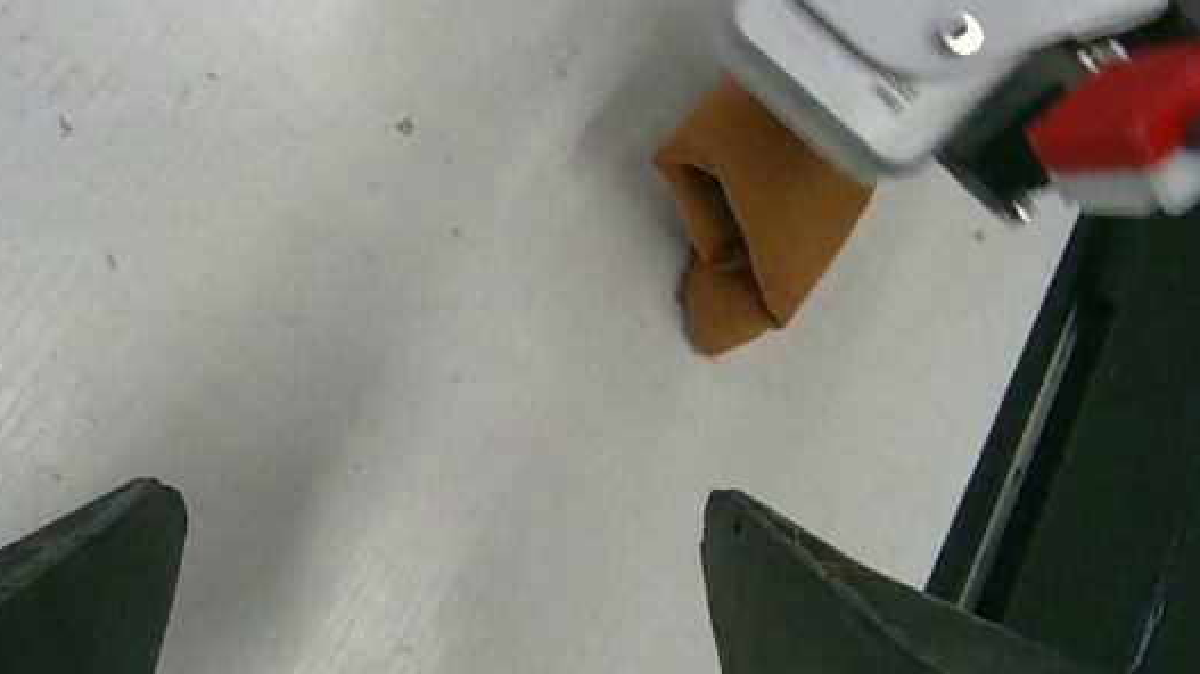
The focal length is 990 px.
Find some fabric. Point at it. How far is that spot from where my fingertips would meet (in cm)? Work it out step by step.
Where the fingertips would meet: at (436, 507), depth ≈ 14.9 cm
Fabric: at (768, 206), depth ≈ 25.2 cm
Ahead = object depth - fingertip depth = 25.2 - 14.9 = 10.3 cm
Right of the fingertips ≈ 8.2 cm
Down from the fingertips ≈ -6.5 cm
Straight-line distance = sqrt(ahead^2 + right^2 + down^2) = sqrt(10.3^2 + 8.2^2 + (-6.5)^2) = 14.7 cm
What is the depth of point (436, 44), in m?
0.274
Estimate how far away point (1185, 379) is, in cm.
37.9
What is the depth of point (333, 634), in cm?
24.8
